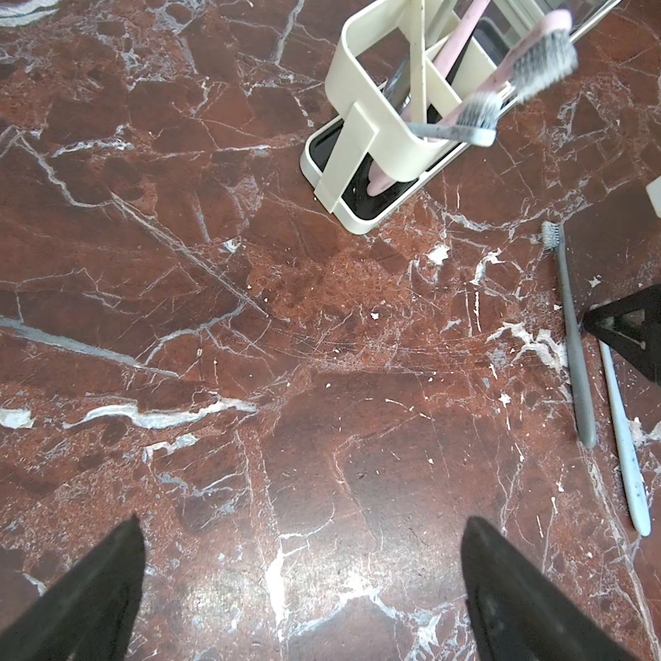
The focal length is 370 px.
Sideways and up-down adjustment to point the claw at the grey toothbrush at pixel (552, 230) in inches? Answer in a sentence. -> Along its own axes, the gripper should go toward the grey toothbrush at pixel (552, 230) by 8.9 inches to the right and 0.5 inches up.
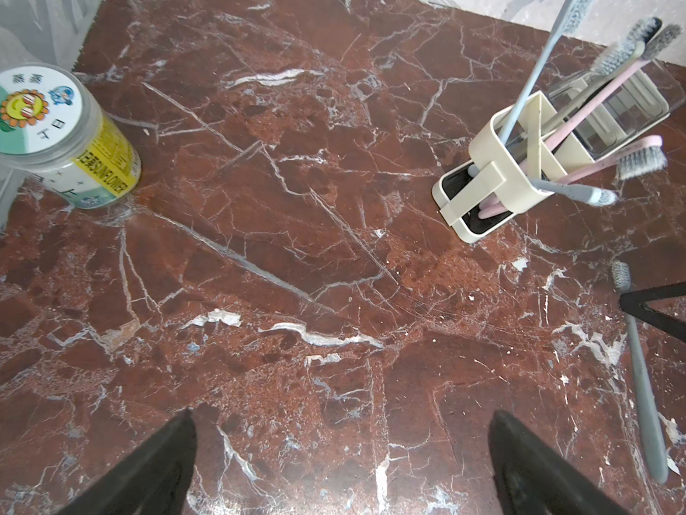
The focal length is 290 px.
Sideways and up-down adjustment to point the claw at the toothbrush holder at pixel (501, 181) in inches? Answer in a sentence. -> Along its own axes, the gripper should go toward the toothbrush holder at pixel (501, 181) by 5.5 inches to the right and 1.2 inches up.
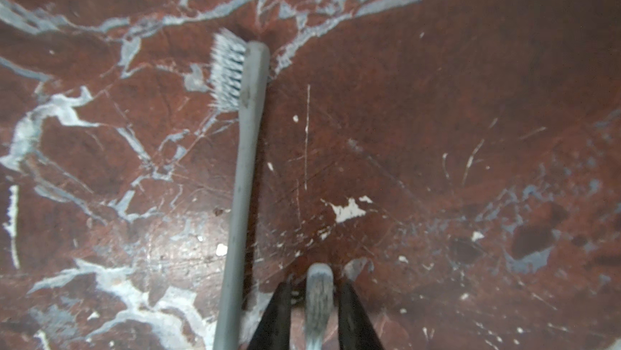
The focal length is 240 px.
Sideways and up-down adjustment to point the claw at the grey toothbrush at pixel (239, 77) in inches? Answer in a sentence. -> Along its own axes, the gripper should go toward the grey toothbrush at pixel (239, 77) by 1.0 inches to the left and 2.9 inches up.
